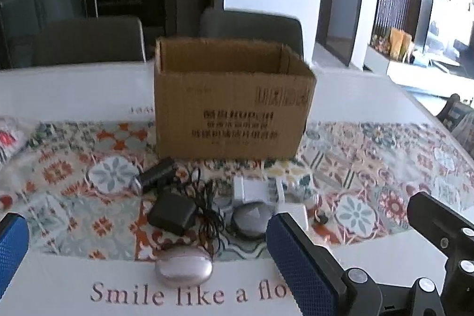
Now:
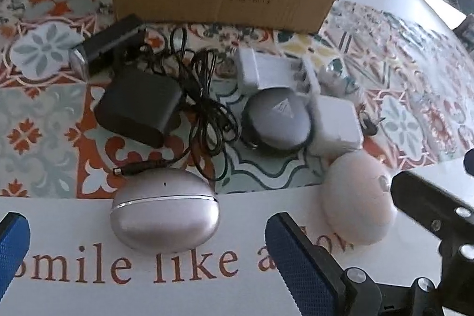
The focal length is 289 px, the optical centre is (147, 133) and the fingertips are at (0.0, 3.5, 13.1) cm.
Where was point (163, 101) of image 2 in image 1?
[185, 209]
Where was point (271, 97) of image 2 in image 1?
[248, 207]
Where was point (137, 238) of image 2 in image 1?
[168, 278]
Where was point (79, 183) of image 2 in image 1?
[136, 253]
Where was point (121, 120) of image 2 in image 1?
[160, 219]
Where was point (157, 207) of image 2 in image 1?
[179, 262]
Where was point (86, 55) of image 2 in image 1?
[141, 182]
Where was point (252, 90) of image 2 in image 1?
[239, 204]
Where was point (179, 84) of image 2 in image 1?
[195, 201]
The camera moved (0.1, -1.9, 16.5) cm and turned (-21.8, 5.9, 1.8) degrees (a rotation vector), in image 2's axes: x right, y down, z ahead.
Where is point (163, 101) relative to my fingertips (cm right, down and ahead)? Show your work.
Same point in image 1: (185, 209)
Lens distortion: small
With the camera's turn undone = (185, 209) rotated by (21.8, -5.9, -1.8) degrees = (155, 96)
Disparity in x = 155 - 163 = -8 px, too small to triangulate
Estimated depth: about 19.5 cm
Right of the camera = (x - centre x) * depth / focal length = (163 - 147) * 19.5 / 289 = 1.1 cm
Down from the camera = (y - centre y) * depth / focal length = (101 - 133) * 19.5 / 289 = -2.2 cm
From the fingertips = (right, down, depth) - fingertips = (1.1, -2.2, 19.5) - (0.0, 3.5, 13.1) = (1.1, -5.7, 6.4) cm
If I closed now, would that point be between the fingertips? no
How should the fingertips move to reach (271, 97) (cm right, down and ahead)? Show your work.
Same point in image 1: (248, 207)
Lens distortion: small
With the camera's turn undone = (248, 207) rotated by (21.8, -5.9, -1.8) degrees = (214, 92)
Disparity in x = 214 - 271 = -57 px
Pixels from centre = 214 - 147 = 67 px
Depth = (focal length * move right - pixels from centre * move ahead) / disparity = (289 * 0.1 - 67 * 16.5) / (-57) = (28.9 - 1105.5) / (-57) = -1076.6 / (-57) = 18.9 cm
Right of the camera: about 8.7 cm
Down from the camera: about -2.5 cm
From the fingertips = (right, down, depth) - fingertips = (8.7, -2.5, 18.9) - (0.0, 3.5, 13.1) = (8.7, -6.0, 5.8) cm
If I closed now, would that point be between the fingertips? no
